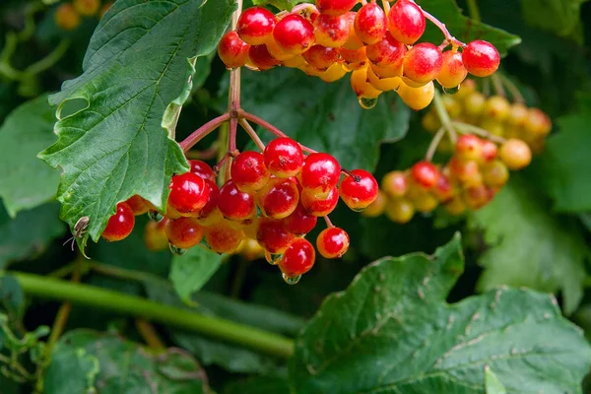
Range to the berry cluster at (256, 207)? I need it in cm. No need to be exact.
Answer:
26cm.
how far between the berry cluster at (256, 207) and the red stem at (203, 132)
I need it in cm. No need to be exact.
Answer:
2cm.
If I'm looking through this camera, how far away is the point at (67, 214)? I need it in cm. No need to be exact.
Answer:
25cm.
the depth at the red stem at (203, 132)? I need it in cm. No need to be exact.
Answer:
25cm.
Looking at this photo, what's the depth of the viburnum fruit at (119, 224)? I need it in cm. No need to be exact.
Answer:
25cm.
